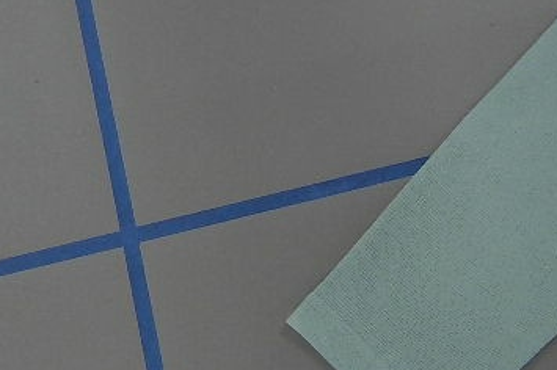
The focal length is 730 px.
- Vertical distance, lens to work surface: 18 inches
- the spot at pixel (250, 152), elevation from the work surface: 0 inches
